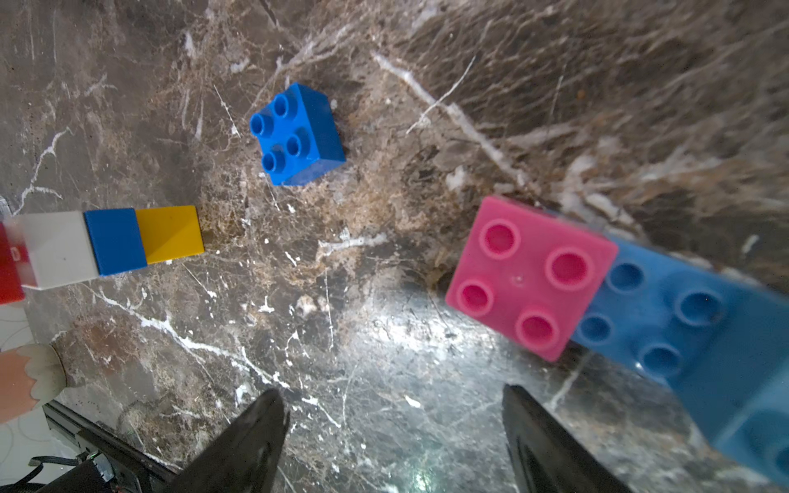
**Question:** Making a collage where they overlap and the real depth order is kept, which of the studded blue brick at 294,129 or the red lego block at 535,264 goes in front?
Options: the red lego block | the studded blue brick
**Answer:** the red lego block

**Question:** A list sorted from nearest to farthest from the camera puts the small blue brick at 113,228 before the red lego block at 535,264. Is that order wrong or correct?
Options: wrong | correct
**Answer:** wrong

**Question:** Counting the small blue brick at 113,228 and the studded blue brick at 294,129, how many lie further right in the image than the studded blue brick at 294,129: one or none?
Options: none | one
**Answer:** none

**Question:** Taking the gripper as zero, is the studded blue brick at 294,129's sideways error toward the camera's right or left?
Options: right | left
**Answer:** left

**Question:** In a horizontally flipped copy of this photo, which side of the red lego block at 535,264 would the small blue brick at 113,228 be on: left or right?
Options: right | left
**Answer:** right

